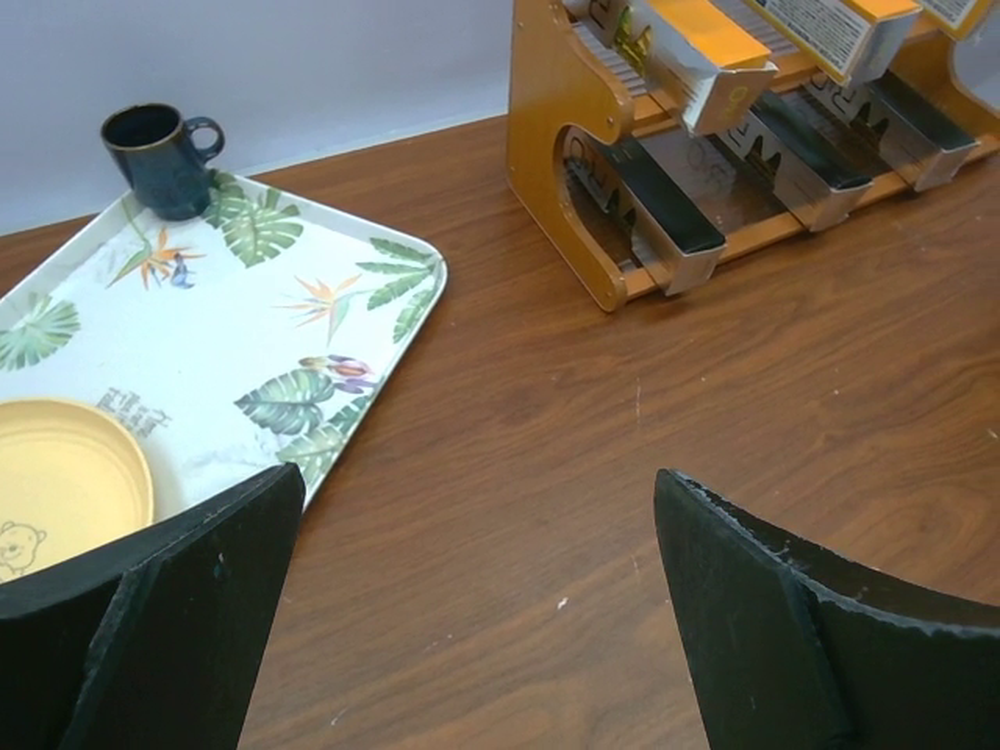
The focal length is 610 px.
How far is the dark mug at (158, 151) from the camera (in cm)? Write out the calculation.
Real span ≈ 8.5 cm
Opposite edges: (145, 204), (170, 106)
Span in pixels = sqrt((170 - 145)^2 + (204 - 106)^2) = 101 px
Distance from the camera = focal length * real span / span in pixels = 610 * 8.5 / 101 = 51.3 cm
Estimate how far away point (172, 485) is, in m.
0.407
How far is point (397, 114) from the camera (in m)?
0.628
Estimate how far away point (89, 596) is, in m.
0.073
